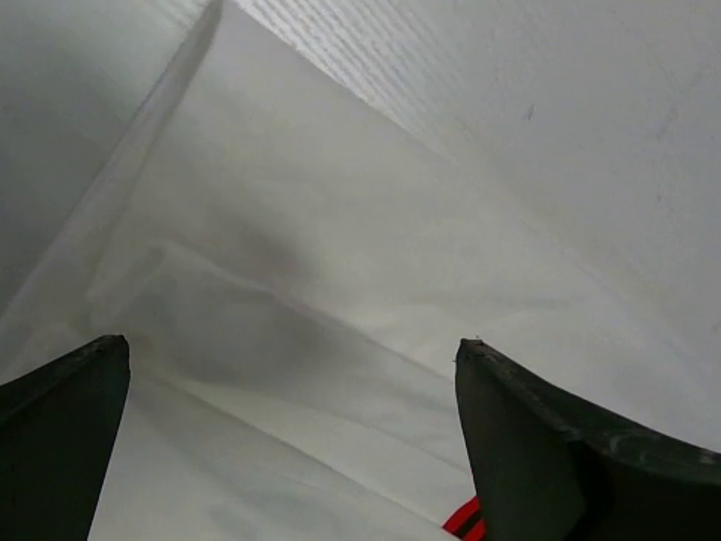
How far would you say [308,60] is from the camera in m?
0.184

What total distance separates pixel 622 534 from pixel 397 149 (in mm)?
154

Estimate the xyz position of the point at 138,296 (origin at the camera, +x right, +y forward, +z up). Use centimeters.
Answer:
(-7.4, 19.2, -0.9)

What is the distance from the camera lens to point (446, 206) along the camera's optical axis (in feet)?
0.725

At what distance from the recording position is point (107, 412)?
5.16 inches

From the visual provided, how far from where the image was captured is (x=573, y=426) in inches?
3.59

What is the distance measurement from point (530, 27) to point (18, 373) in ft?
0.684

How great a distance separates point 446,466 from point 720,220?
164 mm

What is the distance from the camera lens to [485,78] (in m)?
0.208

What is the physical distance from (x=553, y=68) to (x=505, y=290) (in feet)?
0.282

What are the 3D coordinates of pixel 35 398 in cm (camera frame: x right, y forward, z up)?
(-5.6, 9.6, -2.2)

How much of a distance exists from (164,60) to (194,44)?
0.033 ft

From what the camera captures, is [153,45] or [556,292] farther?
[556,292]

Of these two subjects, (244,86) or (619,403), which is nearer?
(244,86)

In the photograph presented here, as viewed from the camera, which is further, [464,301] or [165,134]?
[464,301]

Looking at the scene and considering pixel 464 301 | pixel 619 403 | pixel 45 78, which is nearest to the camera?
pixel 45 78

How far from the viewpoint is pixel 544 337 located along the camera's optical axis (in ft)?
0.866

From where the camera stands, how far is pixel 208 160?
0.602 feet

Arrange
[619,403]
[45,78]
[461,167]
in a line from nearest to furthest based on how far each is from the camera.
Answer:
[45,78] → [461,167] → [619,403]

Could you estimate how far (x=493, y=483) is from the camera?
0.120 meters

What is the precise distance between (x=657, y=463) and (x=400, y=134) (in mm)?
149

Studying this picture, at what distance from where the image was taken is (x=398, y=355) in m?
0.239

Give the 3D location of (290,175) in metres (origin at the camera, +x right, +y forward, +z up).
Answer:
(-0.023, 0.195, 0.031)
